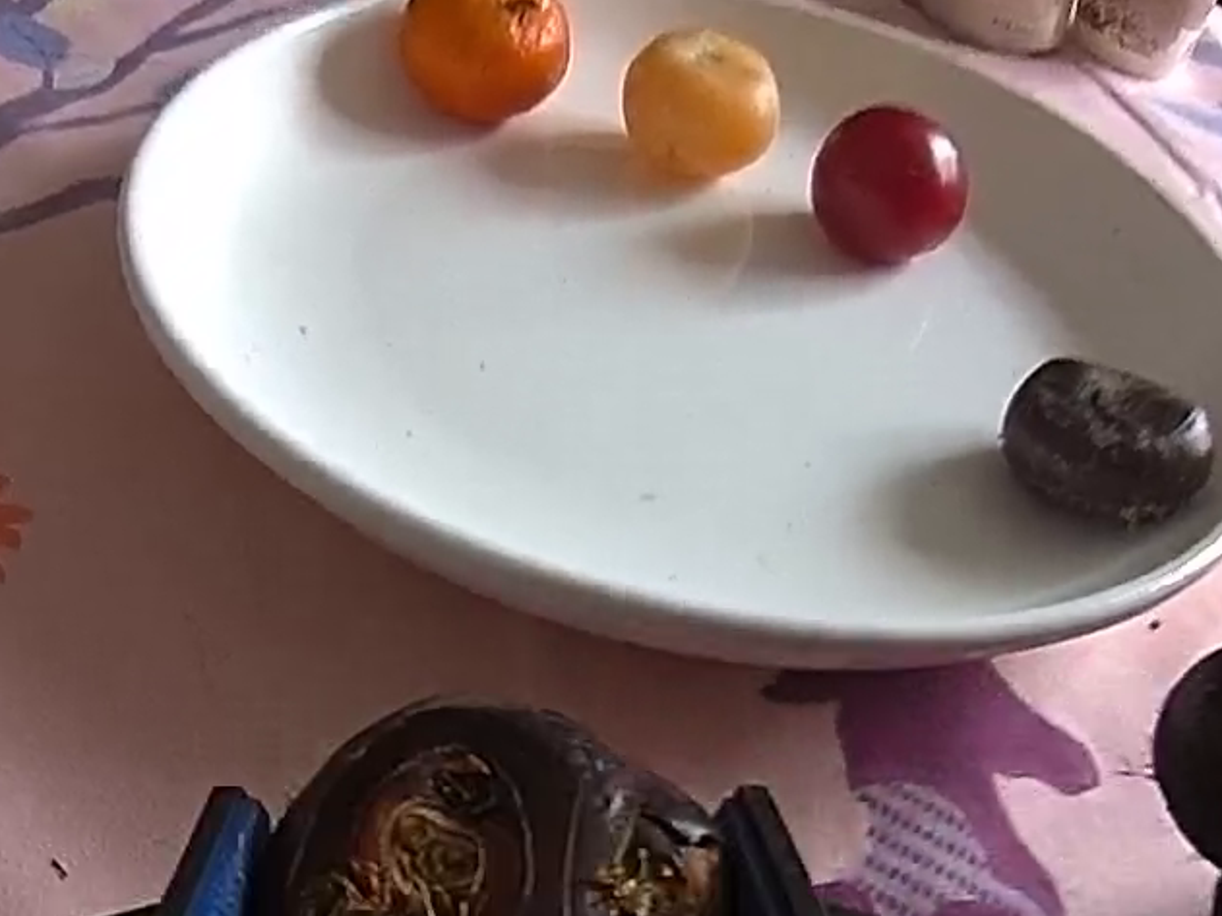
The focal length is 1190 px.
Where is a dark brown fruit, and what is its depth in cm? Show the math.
Location: (485, 909)
Opposite edges: (254, 908), (723, 908)
Size in the image = 723 - 254 = 469 px
Physical size ~ 4.4 cm
Distance from the camera = focal length * physical size / size in the image = 1190 * 4.4 / 469 = 11.2 cm
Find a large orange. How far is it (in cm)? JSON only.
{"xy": [485, 26], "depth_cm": 28.5}
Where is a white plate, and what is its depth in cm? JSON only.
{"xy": [614, 401], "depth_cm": 23.3}
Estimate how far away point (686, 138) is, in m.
0.285
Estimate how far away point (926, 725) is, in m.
0.193
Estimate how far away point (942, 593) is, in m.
0.200
